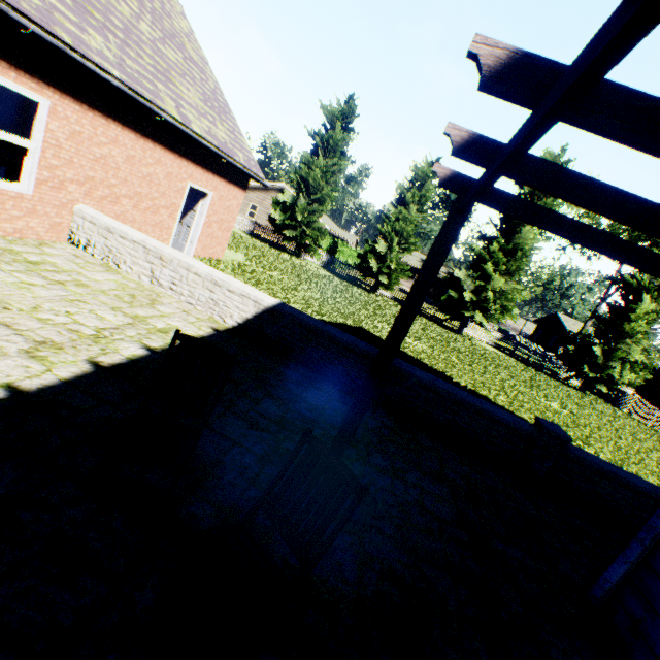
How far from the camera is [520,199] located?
2.78 metres

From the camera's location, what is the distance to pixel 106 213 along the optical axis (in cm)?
739

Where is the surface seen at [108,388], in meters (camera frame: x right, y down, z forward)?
(-2.25, 0.59, 3.35)

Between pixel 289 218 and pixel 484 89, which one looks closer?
pixel 484 89

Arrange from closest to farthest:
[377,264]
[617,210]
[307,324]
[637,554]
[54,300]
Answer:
[617,210], [637,554], [54,300], [307,324], [377,264]

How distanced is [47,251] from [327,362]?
17.9ft

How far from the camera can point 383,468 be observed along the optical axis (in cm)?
409

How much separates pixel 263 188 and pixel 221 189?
27.2 meters

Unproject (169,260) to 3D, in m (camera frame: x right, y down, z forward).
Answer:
(-3.13, -1.36, 6.44)

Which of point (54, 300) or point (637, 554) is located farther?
point (54, 300)

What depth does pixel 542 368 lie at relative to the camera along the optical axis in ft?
98.1

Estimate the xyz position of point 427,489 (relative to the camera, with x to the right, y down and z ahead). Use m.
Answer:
(1.20, 1.97, 4.08)

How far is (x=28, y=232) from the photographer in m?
6.09

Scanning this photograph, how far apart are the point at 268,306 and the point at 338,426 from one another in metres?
2.70

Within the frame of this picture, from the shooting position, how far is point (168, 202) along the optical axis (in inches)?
352

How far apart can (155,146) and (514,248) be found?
73.8ft

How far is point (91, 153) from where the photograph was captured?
255 inches

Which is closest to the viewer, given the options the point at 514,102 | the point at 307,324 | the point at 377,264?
the point at 514,102

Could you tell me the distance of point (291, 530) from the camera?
1922mm

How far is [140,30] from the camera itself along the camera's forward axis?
7.89 metres

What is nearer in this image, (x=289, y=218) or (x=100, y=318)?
(x=100, y=318)

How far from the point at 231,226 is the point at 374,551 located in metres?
11.9

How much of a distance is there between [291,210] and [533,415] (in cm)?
2134
